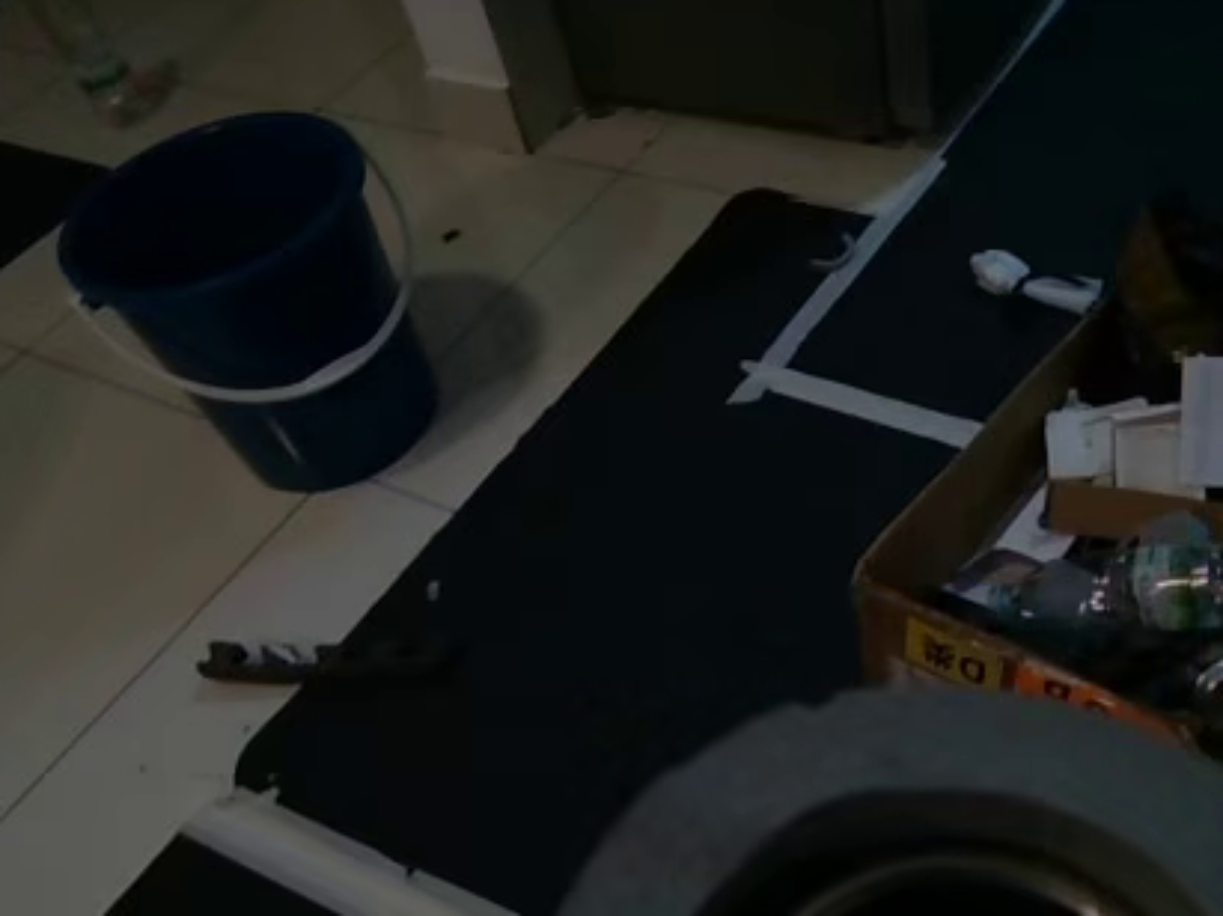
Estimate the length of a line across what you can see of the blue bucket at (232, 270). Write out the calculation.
Physical size ≈ 32.2 cm
Edge pixels: (190, 130), (298, 489)
Size in the image = sqrt((298 - 190)^2 + (489 - 130)^2) = 375 px
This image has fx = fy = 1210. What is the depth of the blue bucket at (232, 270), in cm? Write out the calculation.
Depth = focal length * physical size / size in the image = 1210 * 32.2 / 375 = 103.9 cm
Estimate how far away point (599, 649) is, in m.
0.932
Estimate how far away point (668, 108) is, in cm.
137.0
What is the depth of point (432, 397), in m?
1.134
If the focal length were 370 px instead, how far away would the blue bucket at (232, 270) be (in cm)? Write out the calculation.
Depth = focal length * physical size / size in the image = 370 * 32.2 / 375 = 31.8 cm
